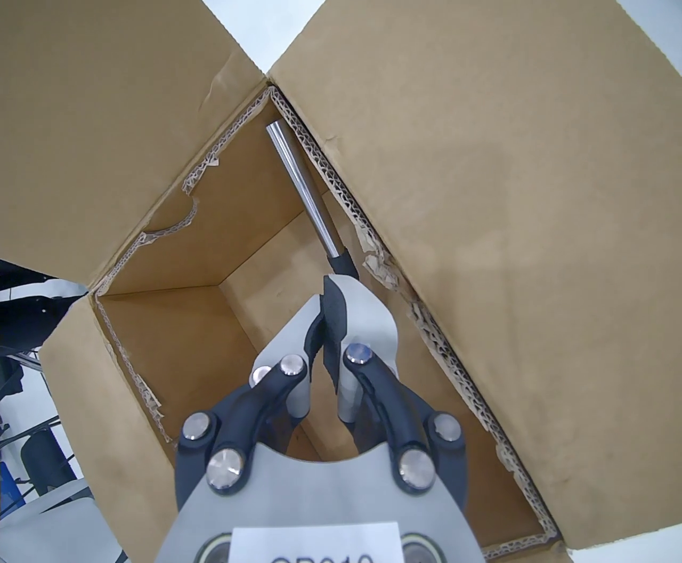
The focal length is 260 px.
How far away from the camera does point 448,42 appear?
106 mm

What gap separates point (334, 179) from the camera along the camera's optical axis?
5.56 inches

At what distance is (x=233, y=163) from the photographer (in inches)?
6.79

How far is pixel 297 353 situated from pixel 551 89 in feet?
0.484

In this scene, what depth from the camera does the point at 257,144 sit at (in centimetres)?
16.7

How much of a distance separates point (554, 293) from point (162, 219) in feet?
0.777

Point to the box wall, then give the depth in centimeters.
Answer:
(480, 159), 11.0 centimeters

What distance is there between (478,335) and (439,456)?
2.77 inches

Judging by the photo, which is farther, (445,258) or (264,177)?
(264,177)

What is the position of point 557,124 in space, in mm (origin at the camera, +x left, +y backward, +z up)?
(-93, -95, 65)

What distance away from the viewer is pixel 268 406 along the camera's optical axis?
0.078 m

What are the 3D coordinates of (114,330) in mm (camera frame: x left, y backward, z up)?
(175, -209, -38)

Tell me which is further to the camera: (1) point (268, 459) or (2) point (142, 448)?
(2) point (142, 448)

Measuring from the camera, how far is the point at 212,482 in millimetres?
59

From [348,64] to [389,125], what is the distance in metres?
0.040

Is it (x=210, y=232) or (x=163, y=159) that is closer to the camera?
(x=163, y=159)

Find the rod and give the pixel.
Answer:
(306,187)

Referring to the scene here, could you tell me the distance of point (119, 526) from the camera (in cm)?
20.2

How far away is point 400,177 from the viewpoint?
0.411ft
